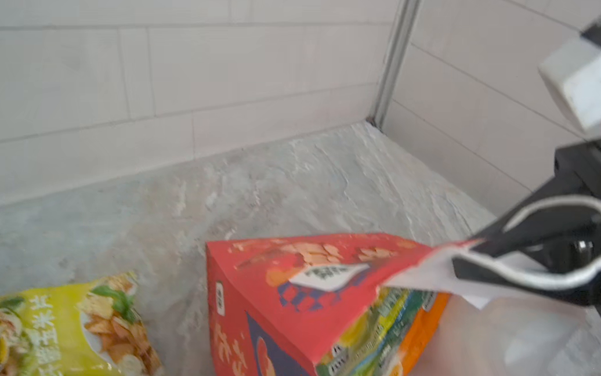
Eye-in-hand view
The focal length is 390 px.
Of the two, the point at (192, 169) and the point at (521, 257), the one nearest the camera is the point at (521, 257).
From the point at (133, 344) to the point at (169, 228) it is 19.3 cm.
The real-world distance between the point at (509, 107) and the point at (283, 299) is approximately 68.5 cm.
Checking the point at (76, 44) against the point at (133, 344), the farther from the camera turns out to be the point at (76, 44).
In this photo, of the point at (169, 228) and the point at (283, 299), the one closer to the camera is the point at (283, 299).
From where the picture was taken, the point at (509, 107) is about 73.0 cm away.
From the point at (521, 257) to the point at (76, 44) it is 55.2 cm.
